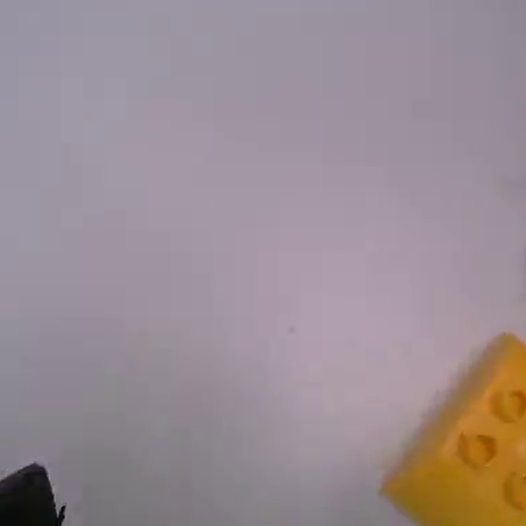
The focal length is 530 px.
- How far does the hand need to go straight ahead to be even with the brick in cm? A rough figure will do.
- 4 centimeters
- left or right for the brick
- right
